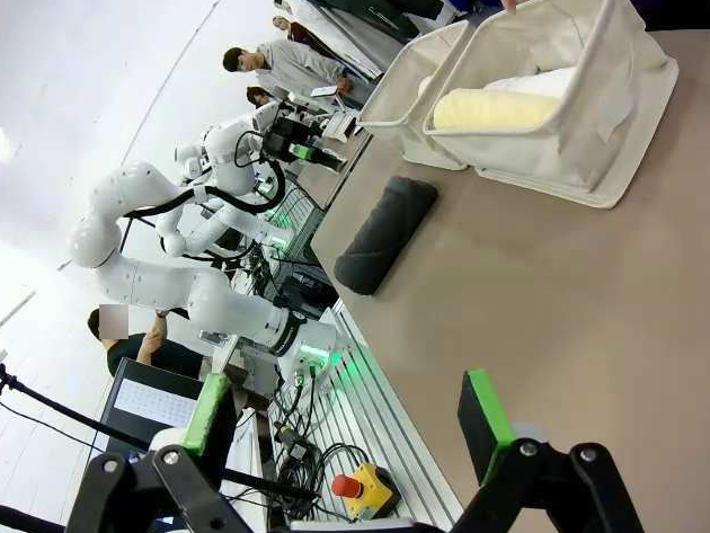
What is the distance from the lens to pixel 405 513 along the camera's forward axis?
1.895ft

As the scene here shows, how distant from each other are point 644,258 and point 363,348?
0.728 meters

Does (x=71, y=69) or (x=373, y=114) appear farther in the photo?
(x=71, y=69)

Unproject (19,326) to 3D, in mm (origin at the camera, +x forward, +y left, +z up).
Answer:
(2843, 3109, -534)

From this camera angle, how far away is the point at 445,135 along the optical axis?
0.497 meters

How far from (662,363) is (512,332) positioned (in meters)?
0.174

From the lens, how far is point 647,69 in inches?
13.09

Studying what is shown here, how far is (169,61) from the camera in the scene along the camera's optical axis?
427.8 cm

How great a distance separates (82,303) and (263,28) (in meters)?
4.147

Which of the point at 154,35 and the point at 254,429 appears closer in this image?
the point at 254,429

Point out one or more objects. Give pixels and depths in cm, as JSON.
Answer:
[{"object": "white towel", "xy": [537, 81], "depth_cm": 42.9}, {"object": "grey towel", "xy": [387, 233], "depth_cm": 66.3}]

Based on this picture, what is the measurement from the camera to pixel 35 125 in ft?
11.908

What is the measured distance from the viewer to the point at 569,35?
0.426 meters

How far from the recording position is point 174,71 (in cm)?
437.2

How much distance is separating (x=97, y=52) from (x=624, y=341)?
18.221 ft

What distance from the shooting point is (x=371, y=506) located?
0.598 metres

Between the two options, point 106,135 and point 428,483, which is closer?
point 428,483

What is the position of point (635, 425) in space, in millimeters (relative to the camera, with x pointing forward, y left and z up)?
(244, -215, -120)
